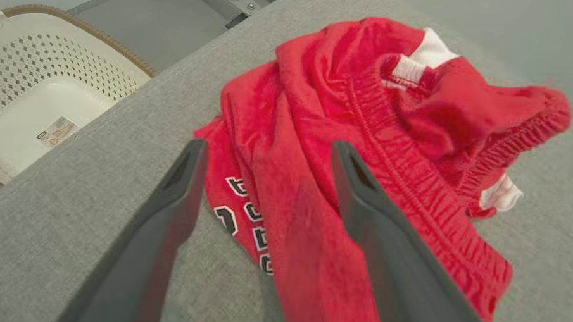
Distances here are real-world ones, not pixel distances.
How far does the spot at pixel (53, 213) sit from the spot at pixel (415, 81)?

21.8 centimetres.

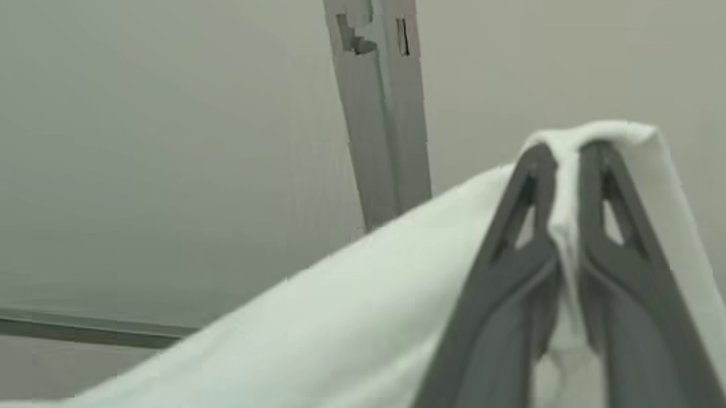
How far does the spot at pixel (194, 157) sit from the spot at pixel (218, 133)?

4.5 centimetres.

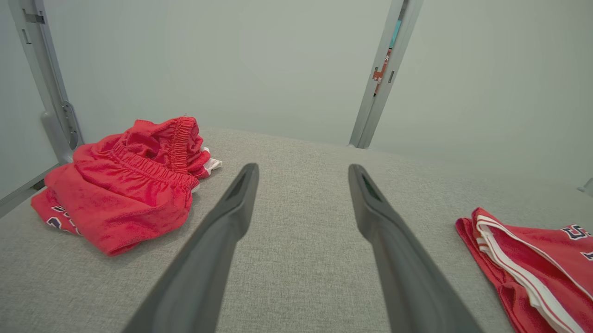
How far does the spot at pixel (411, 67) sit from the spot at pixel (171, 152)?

68.7 centimetres.

